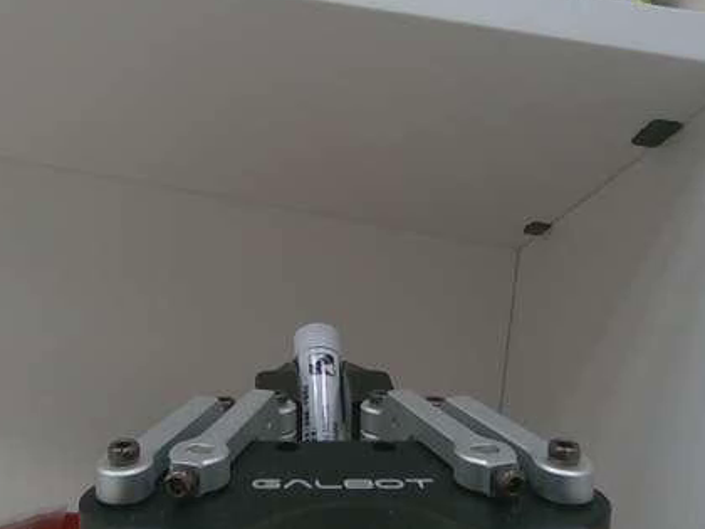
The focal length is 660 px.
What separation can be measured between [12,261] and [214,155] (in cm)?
16.9

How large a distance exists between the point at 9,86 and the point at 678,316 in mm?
308

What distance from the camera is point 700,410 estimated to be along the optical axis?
20.9 cm

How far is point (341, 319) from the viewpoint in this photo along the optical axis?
0.42 m

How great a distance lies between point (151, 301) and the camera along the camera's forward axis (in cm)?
41.5

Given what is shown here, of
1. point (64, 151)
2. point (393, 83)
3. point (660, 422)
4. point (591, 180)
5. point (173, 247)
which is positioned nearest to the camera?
point (660, 422)

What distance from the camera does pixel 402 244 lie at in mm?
436

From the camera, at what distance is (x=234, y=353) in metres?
0.41

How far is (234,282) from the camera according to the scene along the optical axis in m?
0.42

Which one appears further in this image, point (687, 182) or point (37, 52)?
point (37, 52)

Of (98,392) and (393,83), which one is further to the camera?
(98,392)

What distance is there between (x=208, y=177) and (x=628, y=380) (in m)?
0.25

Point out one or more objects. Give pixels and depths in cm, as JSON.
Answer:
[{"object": "pen", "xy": [316, 370], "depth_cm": 20.1}]

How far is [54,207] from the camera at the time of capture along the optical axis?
1.389 ft

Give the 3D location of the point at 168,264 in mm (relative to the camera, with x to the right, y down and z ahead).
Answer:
(-120, 0, 421)

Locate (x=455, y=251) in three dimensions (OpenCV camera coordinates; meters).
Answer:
(0.066, -0.009, 0.438)

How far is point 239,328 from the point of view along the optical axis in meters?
0.42

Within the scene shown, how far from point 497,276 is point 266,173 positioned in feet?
0.55
